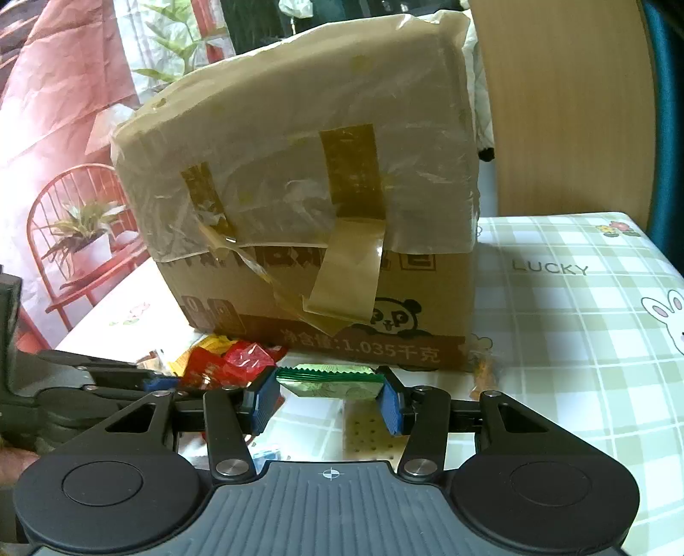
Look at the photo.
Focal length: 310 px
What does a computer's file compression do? It makes files take up less storage space by encoding their data more efficiently.
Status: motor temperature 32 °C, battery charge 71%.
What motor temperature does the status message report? The status message reports a motor temperature of 32 °C.
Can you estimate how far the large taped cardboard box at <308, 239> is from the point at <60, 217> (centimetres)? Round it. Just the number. 99
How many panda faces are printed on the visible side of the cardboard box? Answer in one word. One
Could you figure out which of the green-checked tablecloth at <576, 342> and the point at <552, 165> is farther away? point at <552, 165>
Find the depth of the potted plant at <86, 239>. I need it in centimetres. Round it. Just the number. 79
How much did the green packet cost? Can't tell from the photo.
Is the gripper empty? No, it is holding a small green packet.
